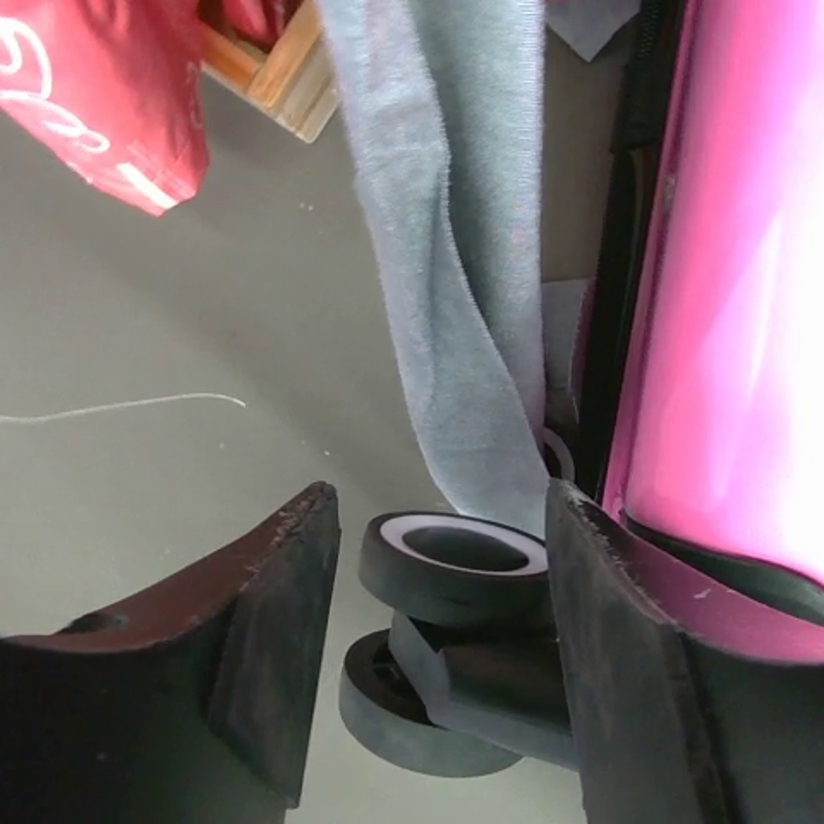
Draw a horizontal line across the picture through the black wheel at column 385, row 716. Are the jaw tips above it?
yes

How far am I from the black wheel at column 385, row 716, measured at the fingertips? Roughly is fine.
53 millimetres

